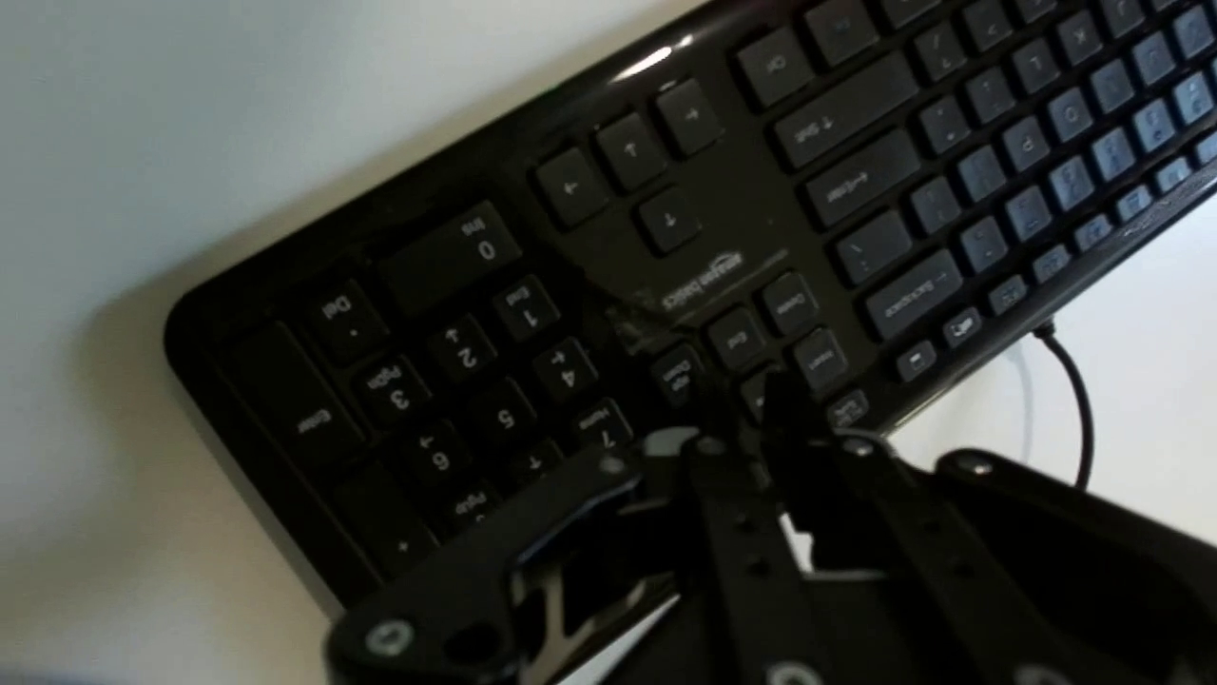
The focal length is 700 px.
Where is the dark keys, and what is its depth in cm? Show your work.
Pixel: (733, 339)
Endpoints: (723, 316), (751, 362)
Size in pixels = √((751 − 723)² + (362 − 316)²) = 54 px
Real size ≈ 1.5 cm
Depth = focal length × real size / size in pixels = 700 × 1.5 / 54 = 19.4 cm
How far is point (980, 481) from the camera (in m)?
0.115
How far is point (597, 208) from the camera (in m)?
0.182
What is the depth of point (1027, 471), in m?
0.120
